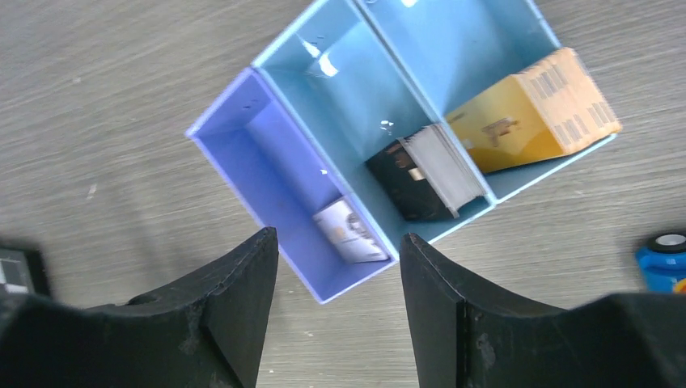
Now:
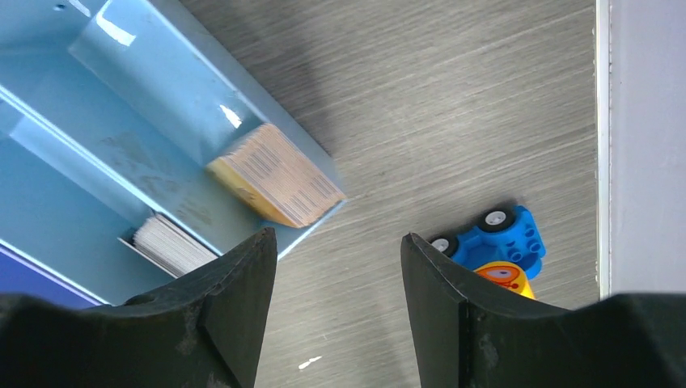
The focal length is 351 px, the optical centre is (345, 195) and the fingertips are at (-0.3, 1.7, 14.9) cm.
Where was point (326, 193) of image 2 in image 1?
[602, 121]
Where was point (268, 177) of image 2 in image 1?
[550, 97]
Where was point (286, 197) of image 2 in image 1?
[560, 120]
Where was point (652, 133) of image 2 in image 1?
out of view
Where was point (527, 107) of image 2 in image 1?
out of view
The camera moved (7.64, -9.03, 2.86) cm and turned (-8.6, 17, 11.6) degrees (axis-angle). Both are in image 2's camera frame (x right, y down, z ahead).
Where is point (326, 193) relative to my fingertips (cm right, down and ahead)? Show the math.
In image 1: (602, 121)
Lens distortion: small
Corrected for the turn = (602, 121) rotated by (8.6, -17, -11.6) degrees = (454, 43)
Parallax in y = 43 - 193 = -150 px
Pixels from centre = 43 - 195 = -152 px
Depth = (focal length * move down - pixels from centre * move ahead) / parallax = (351 * (-9.03) - (-152) * 2.86) / (-150) = (-3169.53 - (-434.72)) / (-150) = -2734.81 / (-150) = 18.2 cm
Right of the camera = (x - centre x) * depth / focal length = (326 - 345) * 18.2 / 351 = -1.0 cm
Down from the camera = (y - centre y) * depth / focal length = (193 - 195) * 18.2 / 351 = -0.1 cm
From the fingertips = (right, down, depth) - fingertips = (-1.0, -0.1, 18.2) - (-0.3, 1.7, 14.9) = (-0.7, -1.8, 3.3) cm
Between the fingers? no
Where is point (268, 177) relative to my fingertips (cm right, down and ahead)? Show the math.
In image 1: (550, 97)
Lens distortion: small
Corrected for the turn = (550, 97) rotated by (8.6, -17, -11.6) degrees = (409, 24)
Parallax in y = 24 - 177 = -153 px
Pixels from centre = 24 - 195 = -171 px
Depth = (focal length * move down - pixels from centre * move ahead) / parallax = (351 * (-9.03) - (-171) * 2.86) / (-153) = (-3169.53 - (-489.06)) / (-153) = -2680.47 / (-153) = 17.5 cm
Right of the camera = (x - centre x) * depth / focal length = (268 - 345) * 17.5 / 351 = -3.8 cm
Down from the camera = (y - centre y) * depth / focal length = (177 - 195) * 17.5 / 351 = -0.9 cm
From the fingertips = (right, down, depth) - fingertips = (-3.8, -0.9, 17.5) - (-0.3, 1.7, 14.9) = (-3.5, -2.6, 2.6) cm
Between the fingers? no
